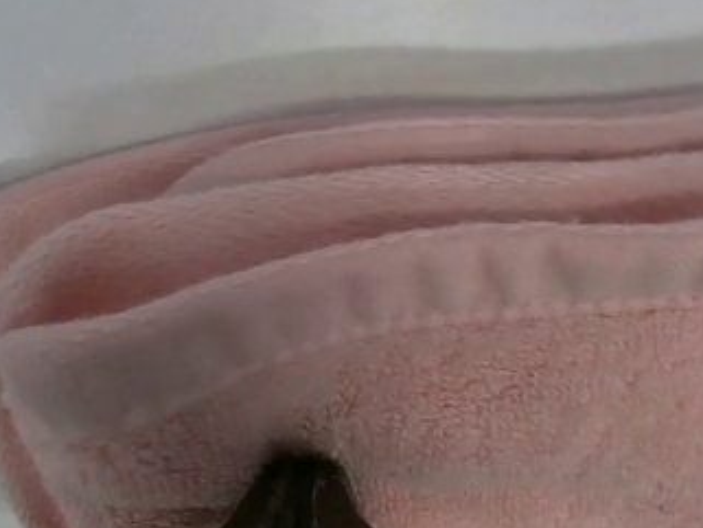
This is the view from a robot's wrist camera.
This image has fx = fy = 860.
Query: What's the distance from my viewpoint to pixel 450,364?
Result: 5.4 in
Query: How much farther from the camera is pixel 660,288 than pixel 82,27?
Result: 0.9 in
Query: how far is pixel 660,288 from pixel 283,130 in real life
Result: 2.5 in
Query: Distance, pixel 342,522 to pixel 428,25?
Result: 2.7 in
